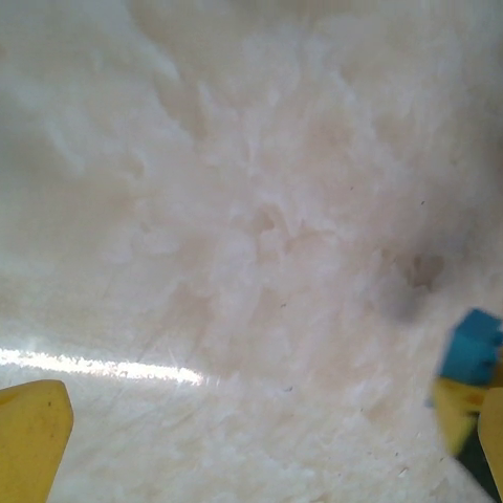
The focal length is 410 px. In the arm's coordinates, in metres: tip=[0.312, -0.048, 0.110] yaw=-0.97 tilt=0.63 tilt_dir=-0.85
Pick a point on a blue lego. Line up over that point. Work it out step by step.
Blue lego: at (479, 337)
Where the gripper would land: (134, 266)
Gap right in the image: about 0.157 m
Gap up in the image: about -0.057 m
Image right, in the arm's axes = (cos(yaw), sin(yaw)) = (cos(-0.97), sin(-0.97)) = (0.565, -0.825)
Image up, in the arm's axes = (-sin(yaw), cos(yaw)) = (0.825, 0.565)
Move = gap right * image right + gap up * image up = 0.157 * (0.565, -0.825) + (-0.057) * (0.825, 0.565) = (0.042, -0.162) m
Goal = tip + move = (0.312, -0.048) + (0.042, -0.162) = (0.354, -0.210) m
Length of the move = sqrt(0.042^2 + (-0.162)^2) = 0.167 m
Lined up to begin with (within 0.02 m)? 0.167 >= 0.02, so no
